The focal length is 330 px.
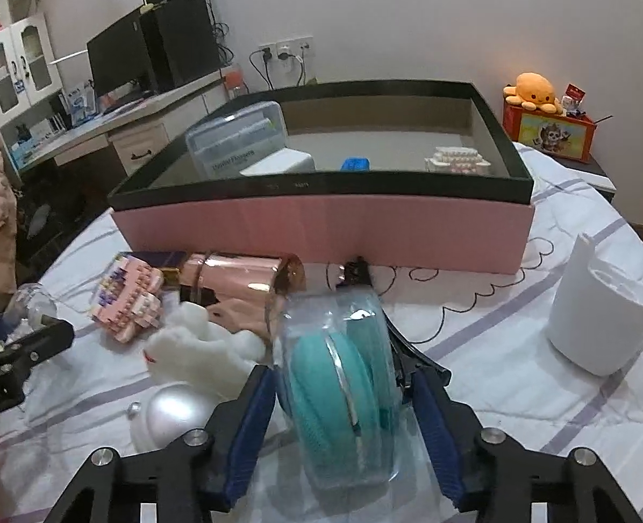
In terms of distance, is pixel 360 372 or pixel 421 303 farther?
pixel 421 303

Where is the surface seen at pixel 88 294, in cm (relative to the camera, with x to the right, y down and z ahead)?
(-19.0, 2.2, 22.0)

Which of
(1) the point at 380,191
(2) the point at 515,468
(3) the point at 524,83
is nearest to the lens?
(2) the point at 515,468

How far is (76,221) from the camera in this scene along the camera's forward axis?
151.0 cm

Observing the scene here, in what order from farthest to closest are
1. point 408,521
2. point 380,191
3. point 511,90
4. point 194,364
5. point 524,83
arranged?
point 511,90 > point 524,83 > point 380,191 > point 194,364 > point 408,521

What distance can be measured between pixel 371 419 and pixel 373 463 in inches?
0.68

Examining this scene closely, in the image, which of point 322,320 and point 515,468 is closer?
point 515,468

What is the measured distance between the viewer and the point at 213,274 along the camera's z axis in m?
0.149

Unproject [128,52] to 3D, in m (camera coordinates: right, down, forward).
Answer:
(-0.912, -0.998, 1.134)

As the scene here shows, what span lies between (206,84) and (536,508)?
1.411 m

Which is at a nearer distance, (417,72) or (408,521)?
(408,521)

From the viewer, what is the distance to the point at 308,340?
0.321 feet

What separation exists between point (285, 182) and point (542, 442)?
0.171m

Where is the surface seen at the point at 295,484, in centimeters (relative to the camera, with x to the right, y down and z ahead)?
(-1.1, 8.5, 10.6)

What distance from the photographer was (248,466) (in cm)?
7.7

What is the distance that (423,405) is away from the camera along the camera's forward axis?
3.73 inches

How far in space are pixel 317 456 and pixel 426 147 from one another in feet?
0.946

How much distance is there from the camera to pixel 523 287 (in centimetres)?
15.7

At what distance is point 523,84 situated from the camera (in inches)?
32.63

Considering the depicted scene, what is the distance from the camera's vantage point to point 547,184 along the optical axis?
0.743 ft

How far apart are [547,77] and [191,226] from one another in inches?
53.16

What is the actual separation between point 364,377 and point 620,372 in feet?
0.441

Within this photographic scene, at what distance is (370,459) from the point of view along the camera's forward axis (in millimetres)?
88
